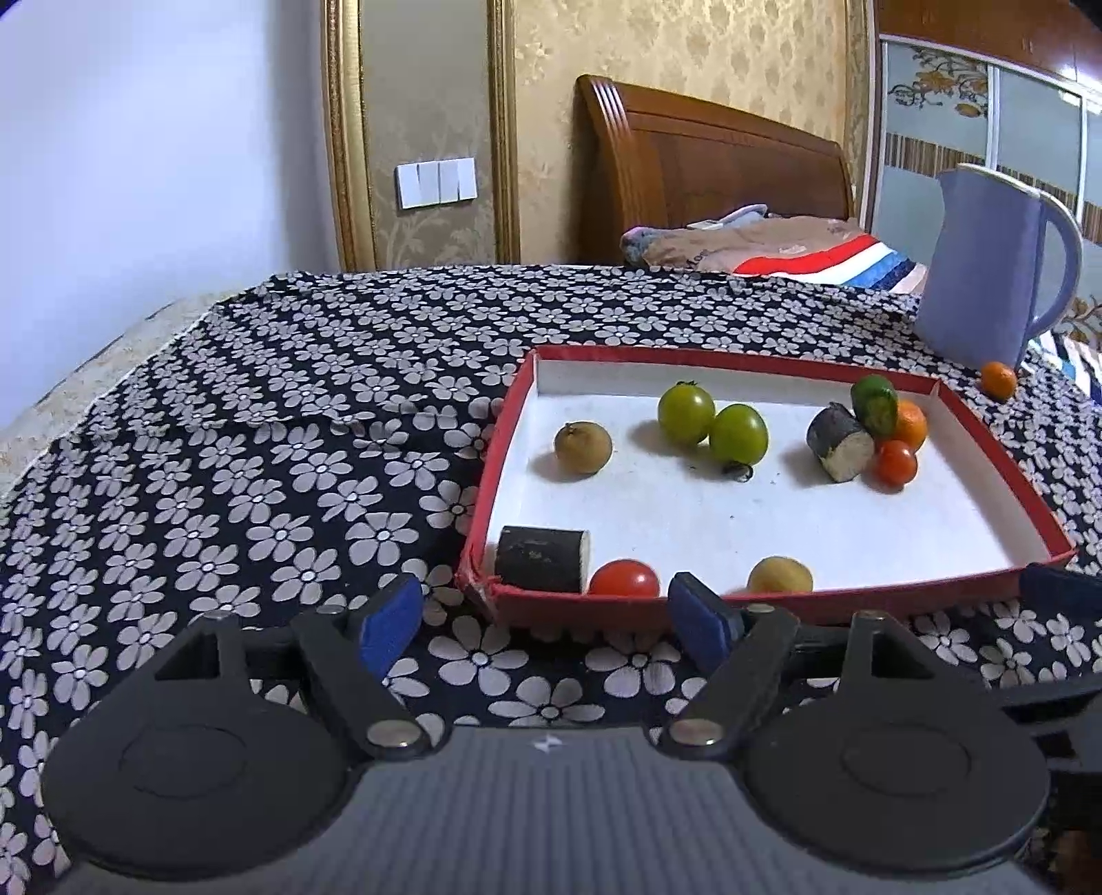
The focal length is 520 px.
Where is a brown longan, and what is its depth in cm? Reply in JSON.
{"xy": [583, 448], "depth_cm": 26.7}
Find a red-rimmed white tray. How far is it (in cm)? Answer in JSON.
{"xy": [700, 523], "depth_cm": 24.6}
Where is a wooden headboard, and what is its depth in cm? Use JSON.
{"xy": [710, 173], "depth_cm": 131.9}
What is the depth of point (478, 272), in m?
0.619
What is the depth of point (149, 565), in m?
0.216
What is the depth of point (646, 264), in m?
1.125
